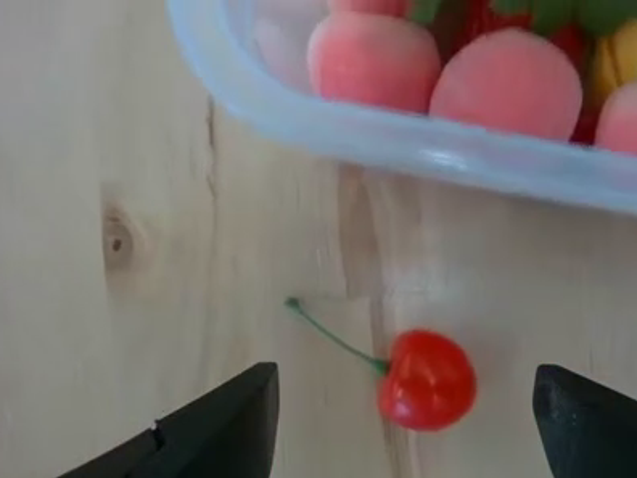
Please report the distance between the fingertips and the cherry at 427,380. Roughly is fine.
I estimate 0.02 meters.
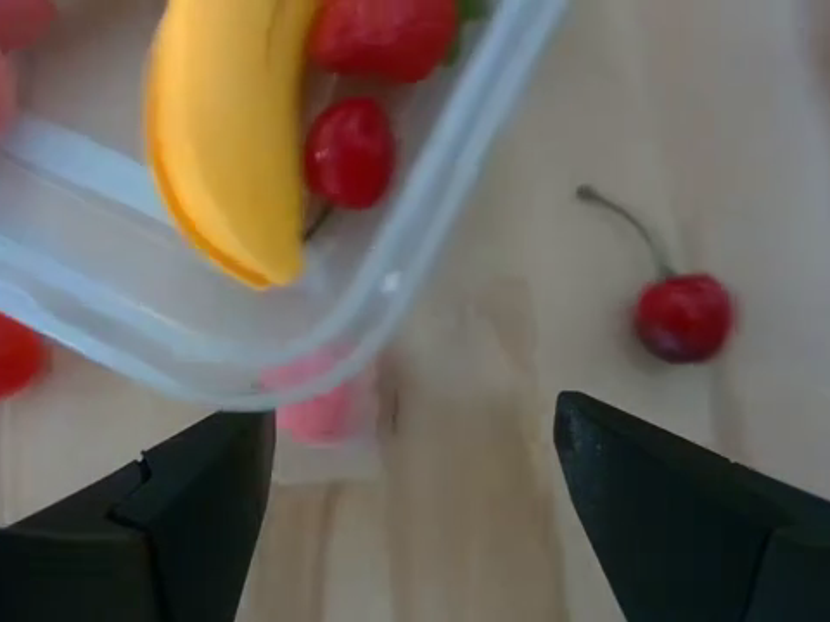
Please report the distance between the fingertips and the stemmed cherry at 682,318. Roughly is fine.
I estimate 0.07 meters.
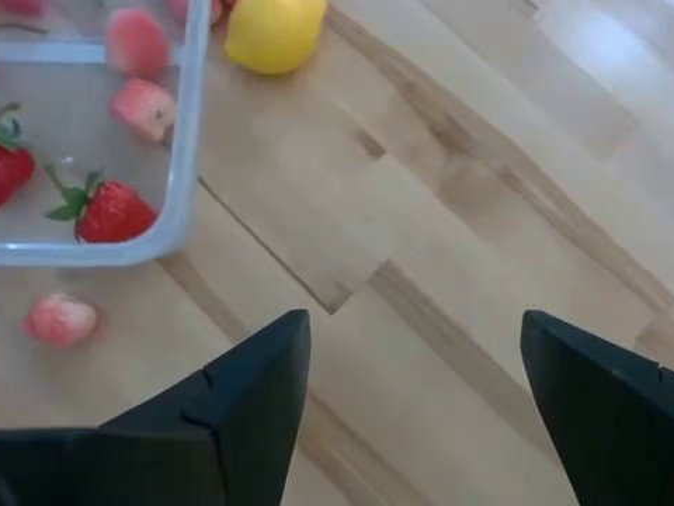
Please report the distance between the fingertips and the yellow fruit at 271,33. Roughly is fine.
I estimate 0.20 meters.
